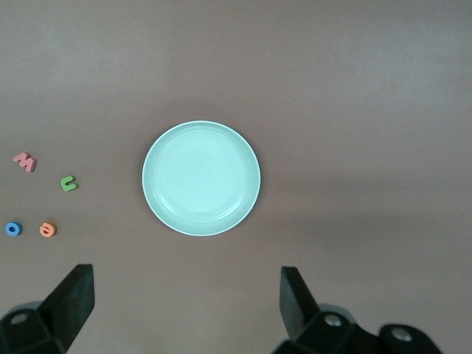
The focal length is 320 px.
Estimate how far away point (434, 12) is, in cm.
51.6
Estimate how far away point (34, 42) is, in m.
0.53
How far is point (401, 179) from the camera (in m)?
0.56
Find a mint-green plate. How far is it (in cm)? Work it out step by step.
Pixel: (201, 166)
Edge pixels: (142, 178), (260, 178)
Apparent span = 260 - 142 = 118 px
True span: about 19.9 cm
Depth = focal length * true span / apparent span = 320 * 19.9 / 118 = 54.0 cm
